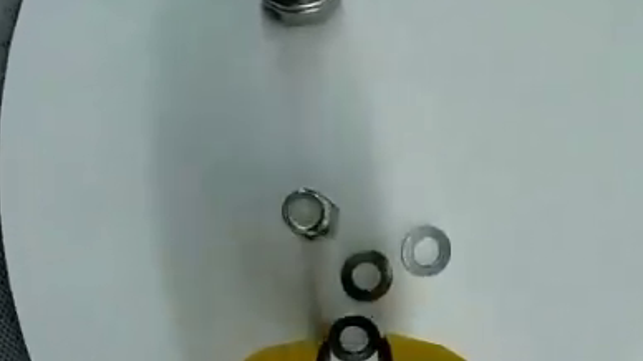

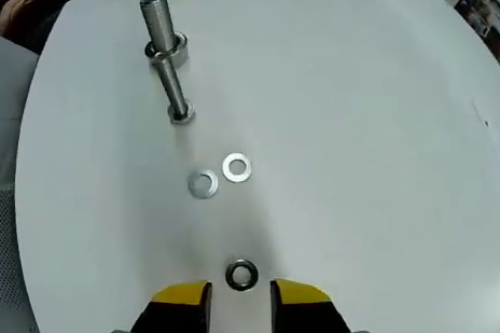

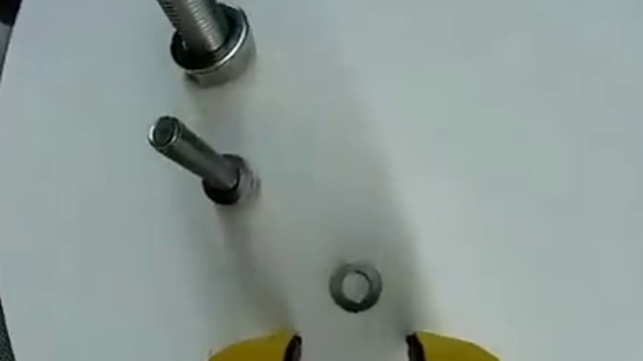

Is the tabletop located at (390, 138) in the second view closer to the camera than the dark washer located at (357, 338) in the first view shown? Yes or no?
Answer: no
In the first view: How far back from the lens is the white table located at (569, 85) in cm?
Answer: 14.5 cm
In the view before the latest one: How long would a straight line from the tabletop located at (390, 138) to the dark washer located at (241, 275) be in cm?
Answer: 15.4 cm
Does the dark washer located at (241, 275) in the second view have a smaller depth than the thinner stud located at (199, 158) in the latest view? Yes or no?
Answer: no
